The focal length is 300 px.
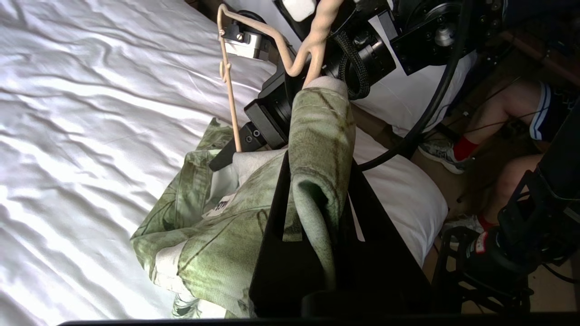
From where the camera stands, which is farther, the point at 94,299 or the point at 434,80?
the point at 434,80

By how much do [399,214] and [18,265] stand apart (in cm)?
58.8

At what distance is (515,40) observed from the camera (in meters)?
0.841

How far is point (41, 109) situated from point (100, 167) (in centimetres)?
15.4

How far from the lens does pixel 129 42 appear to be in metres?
0.622

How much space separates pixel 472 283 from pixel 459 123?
1120mm

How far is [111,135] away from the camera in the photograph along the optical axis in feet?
1.581

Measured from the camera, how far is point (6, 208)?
0.395 m

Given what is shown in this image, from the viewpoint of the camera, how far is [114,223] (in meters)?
0.424

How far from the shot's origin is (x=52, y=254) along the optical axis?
0.386m

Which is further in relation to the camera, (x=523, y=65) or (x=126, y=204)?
(x=523, y=65)

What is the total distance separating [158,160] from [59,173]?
13.9 cm

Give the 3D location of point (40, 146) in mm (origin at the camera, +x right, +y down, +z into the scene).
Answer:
(-383, -29, 441)

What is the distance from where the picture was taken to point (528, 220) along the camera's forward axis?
15.30 inches

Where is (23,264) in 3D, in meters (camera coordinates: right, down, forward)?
(-0.345, 0.127, 0.373)

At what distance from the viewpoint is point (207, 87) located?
0.620 metres

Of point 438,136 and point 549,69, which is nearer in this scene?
point 549,69
